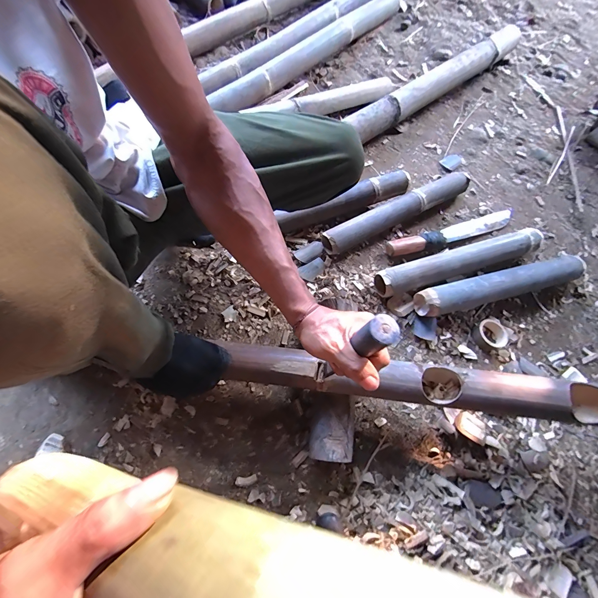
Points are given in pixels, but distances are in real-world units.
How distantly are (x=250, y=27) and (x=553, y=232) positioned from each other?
1059mm

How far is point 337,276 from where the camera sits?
2.046 feet

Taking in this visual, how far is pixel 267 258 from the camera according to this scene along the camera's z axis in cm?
32.6

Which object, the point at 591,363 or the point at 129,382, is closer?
the point at 129,382

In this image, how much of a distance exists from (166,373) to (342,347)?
0.966ft

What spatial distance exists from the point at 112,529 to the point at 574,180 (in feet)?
3.645

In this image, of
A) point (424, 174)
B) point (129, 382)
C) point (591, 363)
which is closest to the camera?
point (129, 382)

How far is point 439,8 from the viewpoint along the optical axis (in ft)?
3.376

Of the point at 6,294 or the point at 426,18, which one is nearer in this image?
the point at 6,294

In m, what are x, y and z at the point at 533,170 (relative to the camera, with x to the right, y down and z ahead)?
(0.622, -0.340, 0.781)

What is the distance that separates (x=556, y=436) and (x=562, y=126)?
86.9 cm

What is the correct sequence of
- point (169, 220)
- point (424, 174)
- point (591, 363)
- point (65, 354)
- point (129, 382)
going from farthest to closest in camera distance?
point (424, 174) → point (591, 363) → point (129, 382) → point (169, 220) → point (65, 354)

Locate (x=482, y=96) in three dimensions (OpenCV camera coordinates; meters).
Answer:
(0.562, -0.618, 0.900)

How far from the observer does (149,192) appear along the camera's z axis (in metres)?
0.344

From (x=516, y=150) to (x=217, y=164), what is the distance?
2.889ft

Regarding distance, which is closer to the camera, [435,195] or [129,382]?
[129,382]

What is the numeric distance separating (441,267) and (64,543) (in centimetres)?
63.0

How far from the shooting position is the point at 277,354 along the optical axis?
0.472 m

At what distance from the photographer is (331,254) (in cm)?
64.1

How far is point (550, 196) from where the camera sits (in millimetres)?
763

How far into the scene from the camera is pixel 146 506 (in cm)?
13.4

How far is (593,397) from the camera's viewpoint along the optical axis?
0.449 meters

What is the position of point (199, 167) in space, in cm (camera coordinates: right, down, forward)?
(-10.3, -13.7, 30.4)
